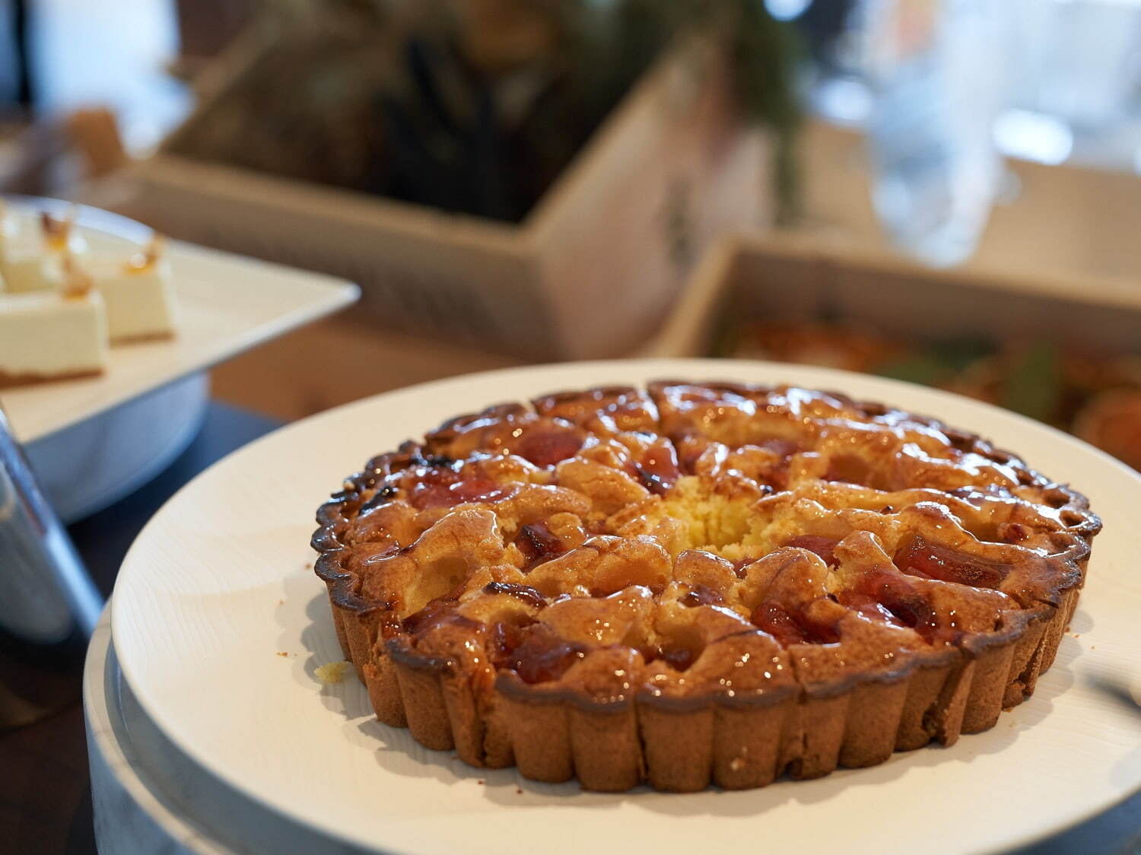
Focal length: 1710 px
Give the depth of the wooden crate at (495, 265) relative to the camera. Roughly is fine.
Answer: about 1078mm
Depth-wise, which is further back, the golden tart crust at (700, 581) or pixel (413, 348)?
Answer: pixel (413, 348)
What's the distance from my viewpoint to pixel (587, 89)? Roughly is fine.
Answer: about 1206mm
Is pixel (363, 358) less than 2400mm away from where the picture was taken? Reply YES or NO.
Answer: YES
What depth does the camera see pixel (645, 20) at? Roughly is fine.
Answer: about 1191mm
